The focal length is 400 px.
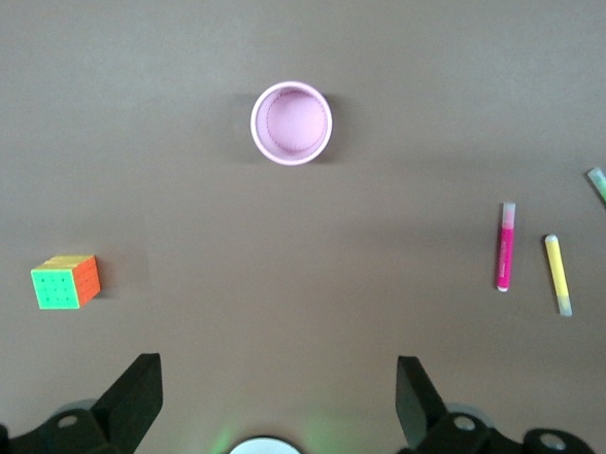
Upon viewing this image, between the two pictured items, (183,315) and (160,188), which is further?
(183,315)

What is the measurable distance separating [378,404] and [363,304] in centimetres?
18.7

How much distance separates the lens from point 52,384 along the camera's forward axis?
667 mm

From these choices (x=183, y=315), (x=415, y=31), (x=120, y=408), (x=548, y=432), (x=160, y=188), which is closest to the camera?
(x=548, y=432)

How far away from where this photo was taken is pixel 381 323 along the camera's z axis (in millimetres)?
614

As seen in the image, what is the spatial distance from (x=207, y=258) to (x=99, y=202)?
0.571ft

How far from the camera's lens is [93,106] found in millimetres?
535

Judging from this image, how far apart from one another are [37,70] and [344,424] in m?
0.70

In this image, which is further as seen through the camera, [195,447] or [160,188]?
[195,447]

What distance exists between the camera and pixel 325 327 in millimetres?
619

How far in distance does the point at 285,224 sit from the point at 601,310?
0.49 meters

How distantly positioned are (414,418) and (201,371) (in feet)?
1.93

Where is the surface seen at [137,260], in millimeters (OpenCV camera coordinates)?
(-248, 51, 598)

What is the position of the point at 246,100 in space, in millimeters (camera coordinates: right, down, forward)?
(-74, -167, 526)

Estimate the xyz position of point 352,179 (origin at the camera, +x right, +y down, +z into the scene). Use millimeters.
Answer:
(69, -65, 553)

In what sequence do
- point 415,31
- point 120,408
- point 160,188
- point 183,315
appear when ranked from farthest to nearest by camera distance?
point 183,315
point 160,188
point 415,31
point 120,408

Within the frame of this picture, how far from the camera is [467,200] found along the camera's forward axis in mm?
556

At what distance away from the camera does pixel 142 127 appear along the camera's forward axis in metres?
0.54

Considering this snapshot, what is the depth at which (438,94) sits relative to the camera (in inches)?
20.34

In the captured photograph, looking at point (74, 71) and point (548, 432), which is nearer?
point (548, 432)

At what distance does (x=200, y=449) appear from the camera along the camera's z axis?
696mm

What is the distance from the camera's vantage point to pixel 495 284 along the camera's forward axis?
23.24 inches

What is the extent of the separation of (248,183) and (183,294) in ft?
0.67
